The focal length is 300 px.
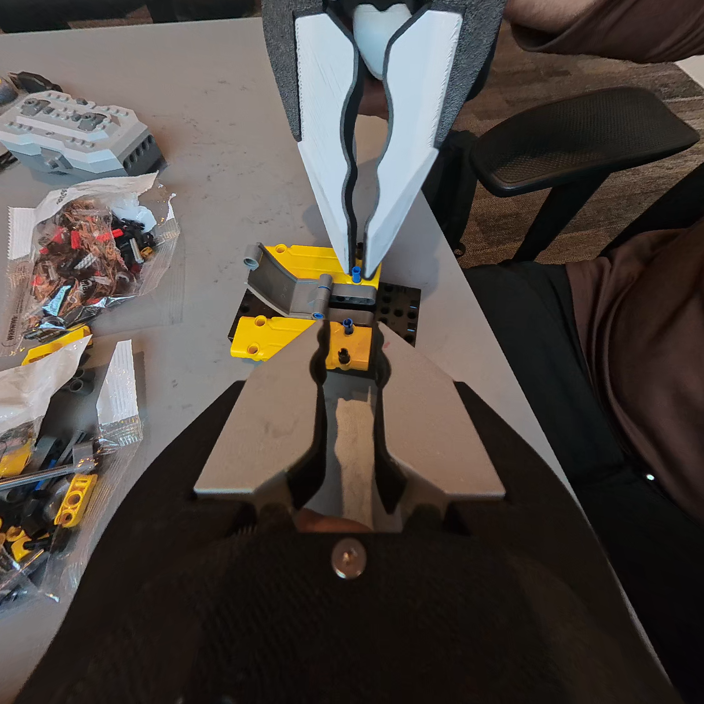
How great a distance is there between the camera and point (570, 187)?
0.35m

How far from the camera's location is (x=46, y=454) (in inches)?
5.97

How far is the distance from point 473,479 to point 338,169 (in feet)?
0.45

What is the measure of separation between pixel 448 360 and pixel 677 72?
111.52 inches

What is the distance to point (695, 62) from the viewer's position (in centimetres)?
164.2

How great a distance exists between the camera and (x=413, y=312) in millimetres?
176

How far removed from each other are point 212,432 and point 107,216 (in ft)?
0.75

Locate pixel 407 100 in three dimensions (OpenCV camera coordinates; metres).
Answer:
(0.022, -0.102, 0.120)

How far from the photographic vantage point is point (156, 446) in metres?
0.16

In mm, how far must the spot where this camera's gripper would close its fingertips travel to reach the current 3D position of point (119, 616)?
125

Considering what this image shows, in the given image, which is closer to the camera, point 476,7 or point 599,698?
point 599,698

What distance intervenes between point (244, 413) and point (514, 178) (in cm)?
30.3

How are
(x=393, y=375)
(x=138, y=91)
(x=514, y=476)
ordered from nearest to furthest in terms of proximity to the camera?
(x=514, y=476), (x=393, y=375), (x=138, y=91)

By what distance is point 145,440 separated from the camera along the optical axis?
0.540 feet

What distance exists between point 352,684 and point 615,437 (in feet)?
1.12

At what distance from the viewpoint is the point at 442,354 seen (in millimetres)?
192

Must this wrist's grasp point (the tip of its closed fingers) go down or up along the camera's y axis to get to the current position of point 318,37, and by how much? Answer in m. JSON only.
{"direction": "up", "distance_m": 0.111}

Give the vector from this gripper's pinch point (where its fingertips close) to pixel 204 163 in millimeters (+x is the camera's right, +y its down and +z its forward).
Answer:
(-129, -149, 105)

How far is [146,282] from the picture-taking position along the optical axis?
7.66 inches

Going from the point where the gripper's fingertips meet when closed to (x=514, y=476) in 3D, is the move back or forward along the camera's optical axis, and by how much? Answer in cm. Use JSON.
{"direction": "back", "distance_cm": 8.6}

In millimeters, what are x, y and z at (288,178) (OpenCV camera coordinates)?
(-55, -149, 254)

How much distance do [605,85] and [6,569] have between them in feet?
8.66

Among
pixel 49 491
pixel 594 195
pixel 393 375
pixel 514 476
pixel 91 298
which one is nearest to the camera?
pixel 514 476

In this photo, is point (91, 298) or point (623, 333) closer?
point (91, 298)

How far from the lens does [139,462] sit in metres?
0.16

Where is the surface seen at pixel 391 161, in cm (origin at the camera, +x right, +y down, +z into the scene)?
(1.7, -8.4, 13.0)
